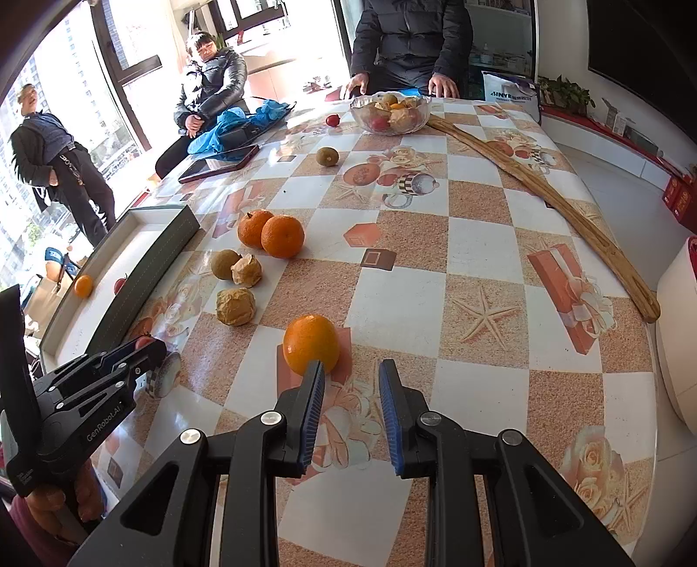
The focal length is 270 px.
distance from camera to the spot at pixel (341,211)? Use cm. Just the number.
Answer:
24.6
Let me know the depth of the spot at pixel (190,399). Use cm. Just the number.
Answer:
16.1
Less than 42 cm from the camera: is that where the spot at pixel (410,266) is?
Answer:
Yes.
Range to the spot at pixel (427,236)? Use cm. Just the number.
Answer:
21.1
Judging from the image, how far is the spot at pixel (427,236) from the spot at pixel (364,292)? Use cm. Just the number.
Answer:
7.4
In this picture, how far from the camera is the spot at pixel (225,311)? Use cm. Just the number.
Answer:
17.5
